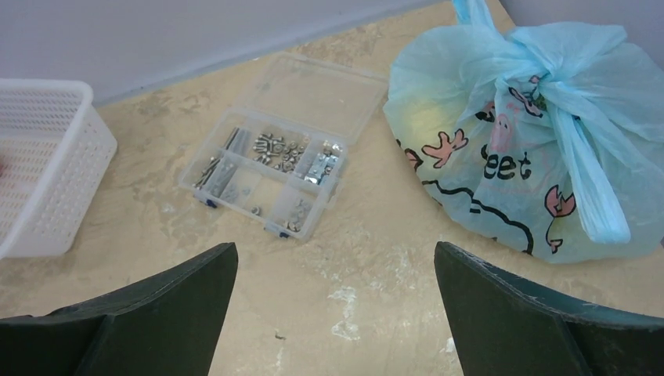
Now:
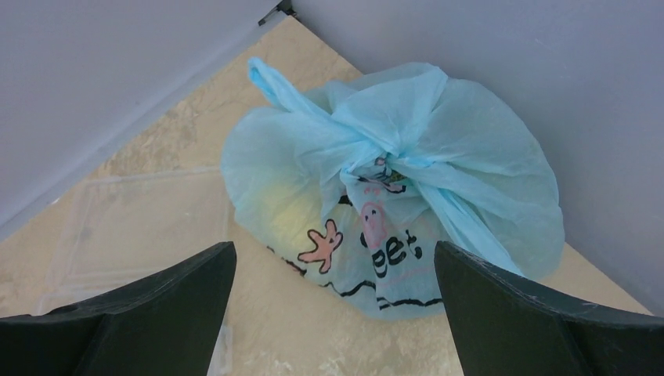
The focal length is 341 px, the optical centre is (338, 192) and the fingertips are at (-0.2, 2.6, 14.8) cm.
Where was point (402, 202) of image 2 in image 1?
[533, 128]
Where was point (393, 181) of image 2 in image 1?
[535, 105]
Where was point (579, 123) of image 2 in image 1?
out of view
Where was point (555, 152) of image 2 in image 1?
out of view
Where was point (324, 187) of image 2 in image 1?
[476, 91]
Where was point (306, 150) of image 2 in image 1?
[476, 56]
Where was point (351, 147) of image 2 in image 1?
[515, 62]
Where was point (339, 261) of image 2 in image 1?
[453, 163]
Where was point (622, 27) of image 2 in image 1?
out of view
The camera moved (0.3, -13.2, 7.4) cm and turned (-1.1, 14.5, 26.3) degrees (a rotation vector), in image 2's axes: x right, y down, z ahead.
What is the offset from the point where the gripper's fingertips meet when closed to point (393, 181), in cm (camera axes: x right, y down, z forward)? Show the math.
Match in image 1: (535, 105)
Lens distortion: small
Without the rotation = (535, 105) rotated by (1.1, -14.5, -26.3) degrees = (383, 52)
Disparity in y = 52 - 181 = -129 px
Pixels from centre = 52 - 192 = -140 px
Depth = (focal length * move down - pixels from centre * move ahead) / disparity = (341 * (-13.2) - (-140) * 7.4) / (-129) = (-4501.2 - (-1036)) / (-129) = -3465.2 / (-129) = 26.9 cm
Right of the camera = (x - centre x) * depth / focal length = (393 - 338) * 26.9 / 341 = 4.3 cm
Down from the camera = (y - centre y) * depth / focal length = (181 - 192) * 26.9 / 341 = -0.9 cm
From the fingertips = (right, down, depth) - fingertips = (4.3, -0.9, 26.9) - (-0.2, 2.6, 14.8) = (4.5, -3.5, 12.1) cm
Between the fingers? no
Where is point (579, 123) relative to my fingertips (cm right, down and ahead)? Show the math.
Match in image 1: out of view, so can't triangulate
Depth by eye ≈ 26.8 cm
Right of the camera ≈ 19.2 cm
Down from the camera ≈ -5.5 cm
From the fingertips = (right, down, depth) - fingertips = (19.2, -5.5, 26.8) - (-0.2, 2.6, 14.8) = (19.4, -8.1, 12.0) cm
Between the fingers? no
